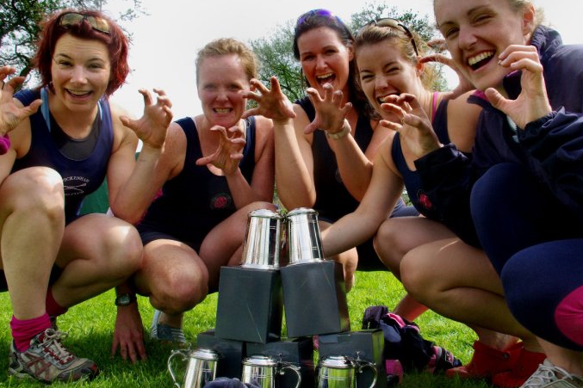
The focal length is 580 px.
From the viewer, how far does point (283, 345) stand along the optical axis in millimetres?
2282

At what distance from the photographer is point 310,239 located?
98.5 inches

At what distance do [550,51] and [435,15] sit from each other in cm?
53

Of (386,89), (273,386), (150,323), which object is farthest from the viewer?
(150,323)

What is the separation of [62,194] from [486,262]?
2026mm

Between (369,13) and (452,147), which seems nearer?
(452,147)

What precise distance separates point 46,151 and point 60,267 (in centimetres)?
63

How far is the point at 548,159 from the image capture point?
185cm

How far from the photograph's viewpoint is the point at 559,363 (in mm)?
2085

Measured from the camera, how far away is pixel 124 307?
3285mm

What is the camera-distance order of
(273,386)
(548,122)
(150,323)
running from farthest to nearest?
(150,323), (273,386), (548,122)

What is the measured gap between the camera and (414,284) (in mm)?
2700

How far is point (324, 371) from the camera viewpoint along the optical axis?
2176 mm

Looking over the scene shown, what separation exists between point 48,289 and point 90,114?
3.25 feet

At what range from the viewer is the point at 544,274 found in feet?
6.26

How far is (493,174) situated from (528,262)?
415 mm

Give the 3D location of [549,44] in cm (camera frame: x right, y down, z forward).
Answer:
(101, -58, 226)

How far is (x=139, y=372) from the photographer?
277cm

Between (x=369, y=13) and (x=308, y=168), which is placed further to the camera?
(x=369, y=13)

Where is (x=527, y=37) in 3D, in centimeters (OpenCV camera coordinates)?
(98, -65, 239)

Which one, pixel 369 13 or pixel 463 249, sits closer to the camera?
pixel 463 249

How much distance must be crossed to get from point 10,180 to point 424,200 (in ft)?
6.69

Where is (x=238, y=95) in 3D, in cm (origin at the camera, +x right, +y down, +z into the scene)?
(-31, -58, 342)
